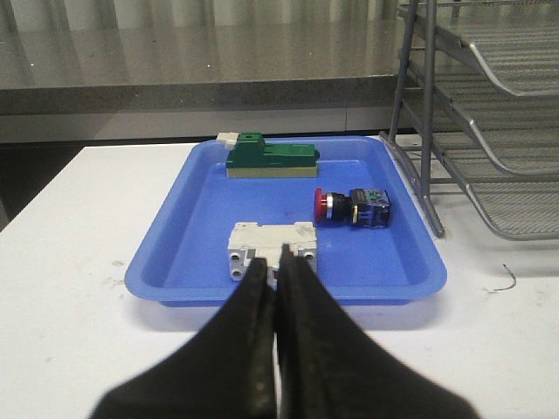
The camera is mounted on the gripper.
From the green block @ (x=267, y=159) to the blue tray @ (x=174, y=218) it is 15.7 centimetres.
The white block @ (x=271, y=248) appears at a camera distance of 36.6 centimetres.
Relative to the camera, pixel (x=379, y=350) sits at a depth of 7.5 centimetres.
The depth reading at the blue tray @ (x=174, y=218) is 44.3 centimetres.
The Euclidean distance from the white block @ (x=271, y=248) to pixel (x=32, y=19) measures 115.7 centimetres.
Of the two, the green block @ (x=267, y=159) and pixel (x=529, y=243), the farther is the green block @ (x=267, y=159).
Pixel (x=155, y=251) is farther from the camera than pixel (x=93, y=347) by 6.4 centimetres.
